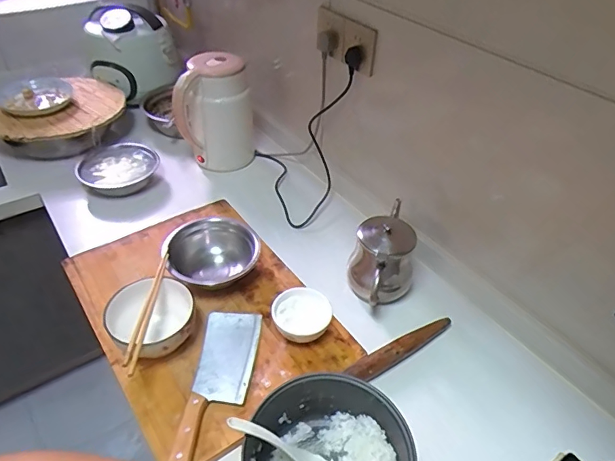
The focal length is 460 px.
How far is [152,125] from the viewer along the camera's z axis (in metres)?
1.253

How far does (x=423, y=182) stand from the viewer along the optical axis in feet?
4.196

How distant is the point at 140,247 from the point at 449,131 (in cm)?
83.1

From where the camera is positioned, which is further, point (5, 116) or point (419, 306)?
point (5, 116)

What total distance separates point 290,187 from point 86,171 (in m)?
0.480

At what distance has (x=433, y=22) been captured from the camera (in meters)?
1.065

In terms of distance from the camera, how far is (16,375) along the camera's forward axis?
142.5 centimetres

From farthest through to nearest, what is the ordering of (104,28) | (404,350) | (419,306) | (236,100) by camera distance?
(104,28) → (236,100) → (419,306) → (404,350)

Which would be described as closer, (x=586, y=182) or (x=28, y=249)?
(x=586, y=182)

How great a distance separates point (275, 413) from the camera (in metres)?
0.639

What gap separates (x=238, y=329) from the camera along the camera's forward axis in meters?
0.793

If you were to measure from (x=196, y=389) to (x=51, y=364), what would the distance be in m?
1.023

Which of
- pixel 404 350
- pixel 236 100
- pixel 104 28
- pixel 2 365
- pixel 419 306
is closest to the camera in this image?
pixel 404 350

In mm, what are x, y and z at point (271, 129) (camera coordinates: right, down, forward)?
(-92, -256, 1177)

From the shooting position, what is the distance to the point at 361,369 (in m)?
0.732

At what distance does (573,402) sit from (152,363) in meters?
0.698

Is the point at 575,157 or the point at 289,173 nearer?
the point at 575,157

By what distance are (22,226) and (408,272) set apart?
36.29 inches

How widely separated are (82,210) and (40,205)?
0.111m

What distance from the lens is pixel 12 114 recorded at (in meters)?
1.123

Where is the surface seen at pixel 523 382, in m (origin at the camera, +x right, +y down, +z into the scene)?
(0.377, 0.267, 0.812)

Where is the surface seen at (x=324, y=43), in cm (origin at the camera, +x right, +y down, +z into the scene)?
(3.4, -38.0, 94.0)

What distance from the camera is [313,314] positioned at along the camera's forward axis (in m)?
0.760
